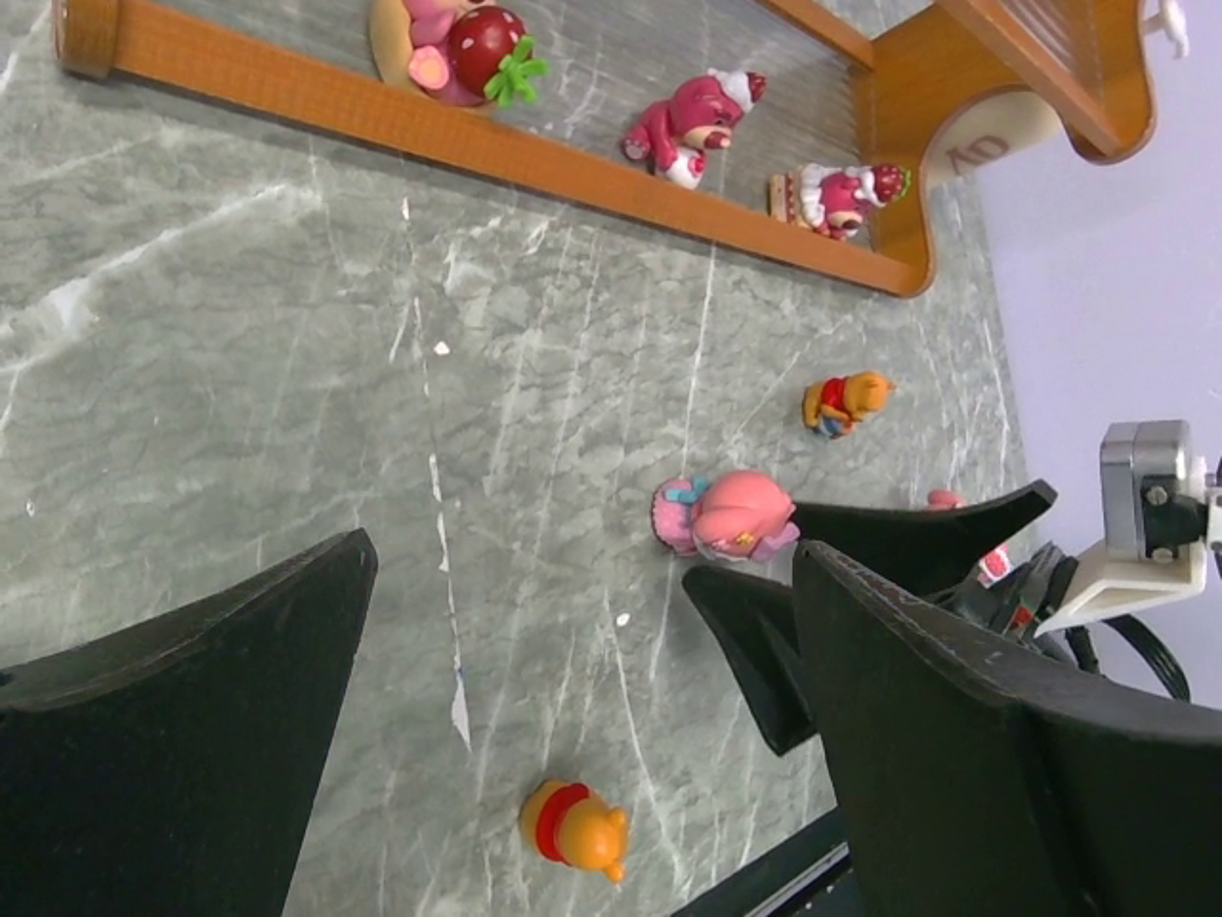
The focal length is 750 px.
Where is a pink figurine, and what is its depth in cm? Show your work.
Pixel: (732, 516)
Endpoints: (652, 515), (789, 515)
Apparent span = 789 - 652 = 137 px
True span ~ 6.4 cm
Depth = focal length * true span / apparent span = 750 * 6.4 / 137 = 35.0 cm
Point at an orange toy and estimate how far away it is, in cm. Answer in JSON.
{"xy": [569, 826], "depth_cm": 26.6}
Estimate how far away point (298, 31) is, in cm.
27.3
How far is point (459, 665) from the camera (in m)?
0.28
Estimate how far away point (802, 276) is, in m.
0.47
